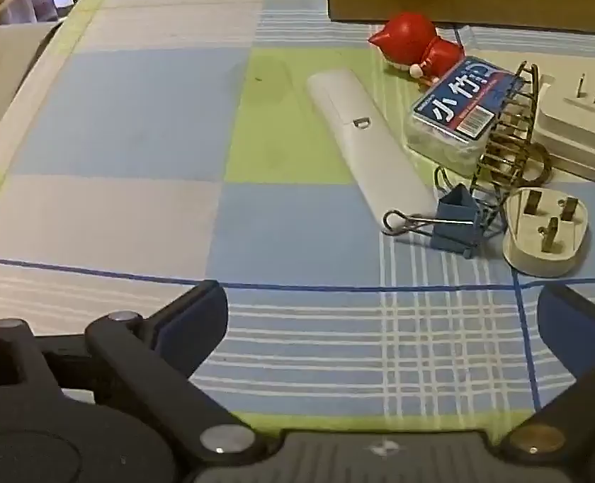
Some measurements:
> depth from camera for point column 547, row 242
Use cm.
It's 25.9 cm away.
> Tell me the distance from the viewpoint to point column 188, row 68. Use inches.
16.0 in from the camera.
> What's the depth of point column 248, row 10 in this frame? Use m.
Point column 248, row 10 sits about 0.453 m away.
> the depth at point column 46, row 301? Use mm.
Its depth is about 294 mm.
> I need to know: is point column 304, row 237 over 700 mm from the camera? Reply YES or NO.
NO.
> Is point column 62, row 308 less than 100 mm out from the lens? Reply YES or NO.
NO.
